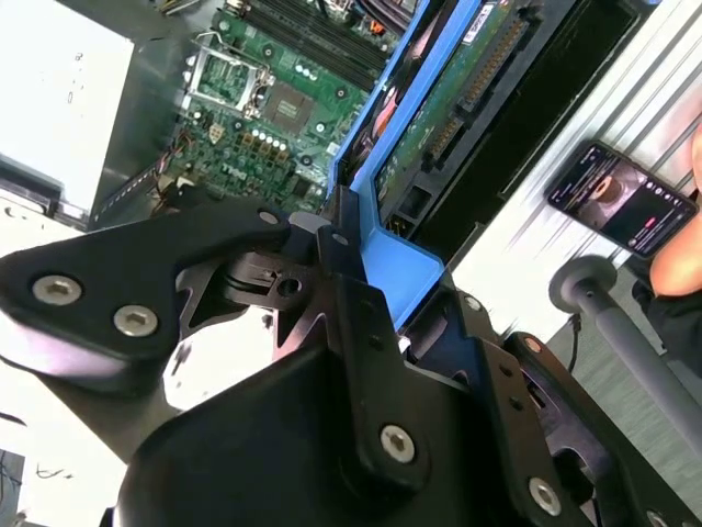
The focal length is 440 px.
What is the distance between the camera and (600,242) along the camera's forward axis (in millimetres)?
507

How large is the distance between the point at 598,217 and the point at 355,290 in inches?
18.77

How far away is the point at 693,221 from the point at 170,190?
0.556 meters

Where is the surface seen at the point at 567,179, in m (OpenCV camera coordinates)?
(0.230, -0.086, 0.455)

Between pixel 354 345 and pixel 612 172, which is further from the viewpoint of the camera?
pixel 612 172

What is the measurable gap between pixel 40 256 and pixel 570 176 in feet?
1.591

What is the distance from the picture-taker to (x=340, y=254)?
11.1 cm

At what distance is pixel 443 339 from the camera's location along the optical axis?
0.388 feet

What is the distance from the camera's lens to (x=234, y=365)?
1.997 ft

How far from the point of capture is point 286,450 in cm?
6.3

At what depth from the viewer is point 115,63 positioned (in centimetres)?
26.8

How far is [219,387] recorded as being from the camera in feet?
2.074

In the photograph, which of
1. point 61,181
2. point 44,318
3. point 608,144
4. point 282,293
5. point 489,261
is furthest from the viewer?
point 489,261

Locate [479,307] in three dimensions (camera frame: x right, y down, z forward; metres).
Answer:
(0.038, 0.014, 0.125)

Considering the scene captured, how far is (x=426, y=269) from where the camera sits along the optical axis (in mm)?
128

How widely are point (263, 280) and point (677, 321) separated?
2.201 feet

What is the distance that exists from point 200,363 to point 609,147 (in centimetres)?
56.8

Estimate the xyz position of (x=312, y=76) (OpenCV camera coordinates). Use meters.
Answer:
(-0.035, -0.172, 0.403)

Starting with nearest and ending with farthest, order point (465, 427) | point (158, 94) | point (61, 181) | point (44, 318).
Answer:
point (44, 318) < point (465, 427) < point (61, 181) < point (158, 94)

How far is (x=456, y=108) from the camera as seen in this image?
0.391 feet

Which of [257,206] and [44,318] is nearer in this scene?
[44,318]

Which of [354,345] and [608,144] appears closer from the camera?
[354,345]

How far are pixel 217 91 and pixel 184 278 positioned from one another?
37.1cm
